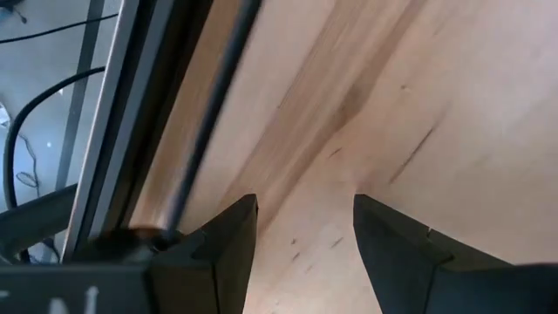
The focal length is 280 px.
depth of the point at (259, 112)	0.106 m.
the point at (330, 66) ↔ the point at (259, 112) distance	0.031 m.
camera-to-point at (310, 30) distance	0.091 m.
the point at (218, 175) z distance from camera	0.122 m.
